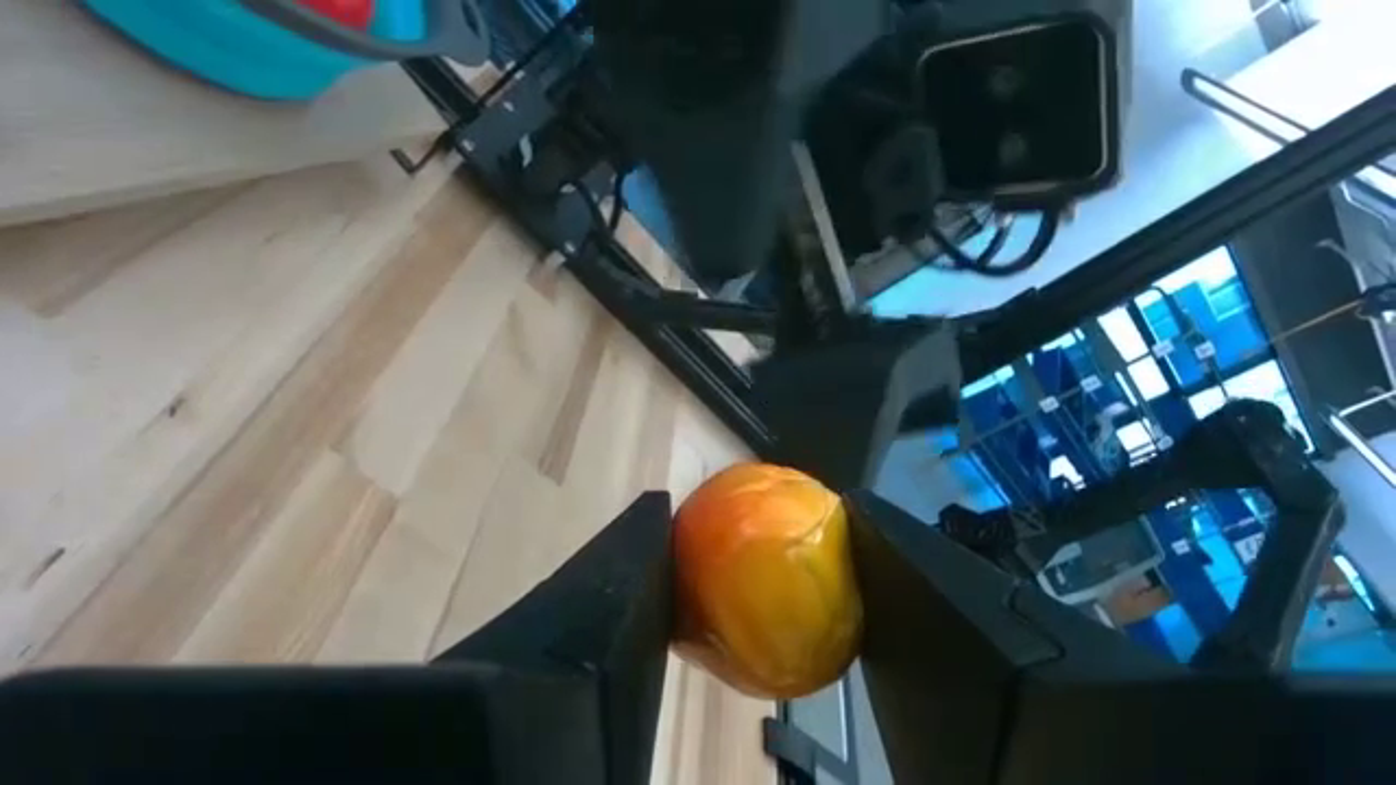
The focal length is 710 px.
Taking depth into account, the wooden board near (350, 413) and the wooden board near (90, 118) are 15.7 centimetres apart.
